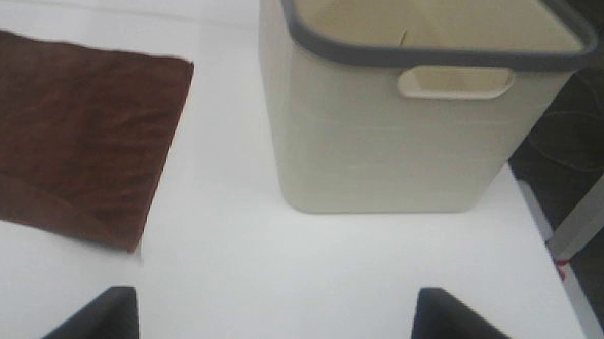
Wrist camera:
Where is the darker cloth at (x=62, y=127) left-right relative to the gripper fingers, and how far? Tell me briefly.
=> For the darker cloth at (x=62, y=127): 17.8 cm left.
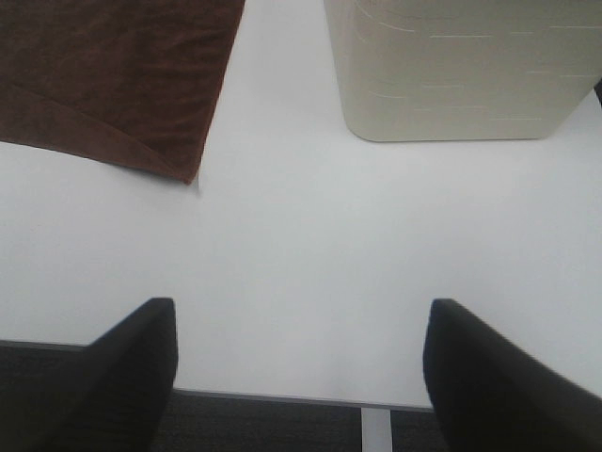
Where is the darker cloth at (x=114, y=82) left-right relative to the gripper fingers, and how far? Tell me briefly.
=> For the darker cloth at (x=114, y=82): 17.7 cm left.
